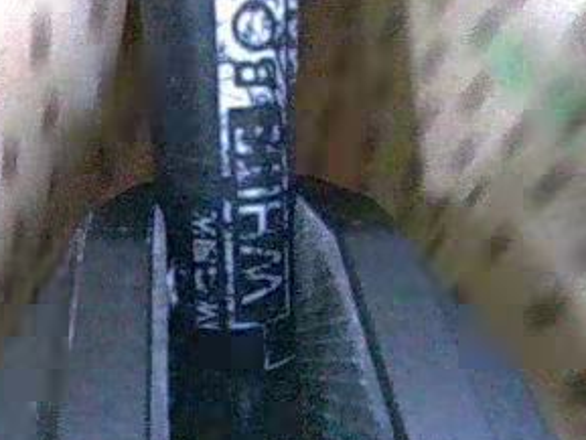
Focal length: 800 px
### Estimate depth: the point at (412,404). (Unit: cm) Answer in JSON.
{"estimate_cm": 6.4}

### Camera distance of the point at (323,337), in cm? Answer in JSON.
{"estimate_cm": 8.0}

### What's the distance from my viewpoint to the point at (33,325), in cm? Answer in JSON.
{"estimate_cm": 6.9}

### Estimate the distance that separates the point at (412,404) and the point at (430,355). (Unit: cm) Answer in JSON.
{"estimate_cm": 0.5}

